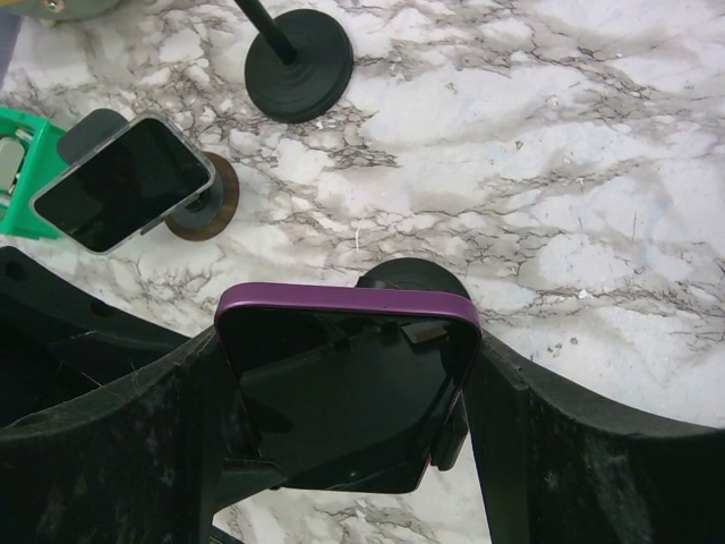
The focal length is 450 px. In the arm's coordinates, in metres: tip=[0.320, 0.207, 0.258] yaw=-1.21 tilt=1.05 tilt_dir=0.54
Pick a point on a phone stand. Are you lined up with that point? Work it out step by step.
Phone stand: pixel (298, 70)
Going straight down, the gripper lands at: (348, 333)
Offset right in the picture ≈ -0.122 m
Offset up in the picture ≈ 0.252 m
Picture right, in the arm's axes = (cos(yaw), sin(yaw)) = (cos(-1.21), sin(-1.21)) = (0.353, -0.936)
Picture up, in the arm's axes = (-sin(yaw), cos(yaw)) = (0.936, 0.353)
Move = offset right × picture right + offset up × picture up = -0.122 × (0.353, -0.936) + 0.252 × (0.936, 0.353) = (0.193, 0.203) m
Target = tip + move = (0.320, 0.207) + (0.193, 0.203) = (0.513, 0.410) m
Distance to move = √(0.193² + 0.203²) = 0.280 m
Lined up (within 0.02 m)? 0.280 ≥ 0.02, so no
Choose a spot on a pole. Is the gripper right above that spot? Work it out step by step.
Pole: pixel (275, 42)
Going straight down, the gripper lands at: (348, 333)
Offset right in the picture ≈ -0.129 m
Offset up in the picture ≈ 0.261 m
Picture right, in the arm's axes = (cos(yaw), sin(yaw)) = (cos(-1.21), sin(-1.21)) = (0.353, -0.936)
Picture up, in the arm's axes = (-sin(yaw), cos(yaw)) = (0.936, 0.353)
Move = offset right × picture right + offset up × picture up = -0.129 × (0.353, -0.936) + 0.261 × (0.936, 0.353) = (0.199, 0.213) m
Target = tip + move = (0.320, 0.207) + (0.199, 0.213) = (0.519, 0.420) m
Distance to move = √(0.199² + 0.213²) = 0.291 m
Lined up (within 0.02 m)? 0.291 ≥ 0.02, so no
